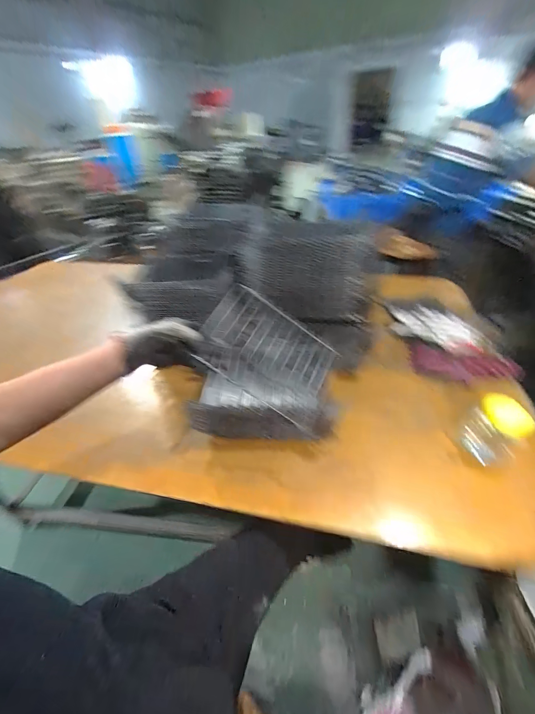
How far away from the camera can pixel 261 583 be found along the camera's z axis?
0.48 metres

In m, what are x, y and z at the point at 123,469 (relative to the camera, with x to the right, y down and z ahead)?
(-0.289, 0.226, 0.598)

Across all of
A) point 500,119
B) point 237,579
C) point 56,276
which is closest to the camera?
point 237,579

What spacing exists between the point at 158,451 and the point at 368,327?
1.791ft

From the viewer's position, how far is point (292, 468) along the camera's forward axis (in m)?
0.59

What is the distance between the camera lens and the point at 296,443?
62.9 cm

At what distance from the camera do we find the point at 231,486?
0.55 m

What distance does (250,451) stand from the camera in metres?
0.61

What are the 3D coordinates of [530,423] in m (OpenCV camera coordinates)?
(0.444, 0.112, 0.502)

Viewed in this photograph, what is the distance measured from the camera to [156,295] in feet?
2.61

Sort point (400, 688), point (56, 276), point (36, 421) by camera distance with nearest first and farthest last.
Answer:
point (36, 421) → point (400, 688) → point (56, 276)

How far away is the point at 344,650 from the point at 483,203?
6.799 feet

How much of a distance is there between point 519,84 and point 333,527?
1990 mm

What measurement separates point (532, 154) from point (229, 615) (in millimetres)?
2079

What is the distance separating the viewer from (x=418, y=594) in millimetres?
887

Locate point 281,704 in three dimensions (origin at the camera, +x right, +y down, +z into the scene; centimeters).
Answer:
(3.6, 92.4, 79.1)

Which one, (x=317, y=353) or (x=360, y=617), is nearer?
(x=317, y=353)

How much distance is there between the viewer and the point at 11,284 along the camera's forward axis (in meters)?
1.78

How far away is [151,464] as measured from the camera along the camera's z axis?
603mm

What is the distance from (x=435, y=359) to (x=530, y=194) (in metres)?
1.47

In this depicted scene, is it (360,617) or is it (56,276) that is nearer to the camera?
(360,617)

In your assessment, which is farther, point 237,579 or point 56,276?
point 56,276

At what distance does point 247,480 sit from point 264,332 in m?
0.28
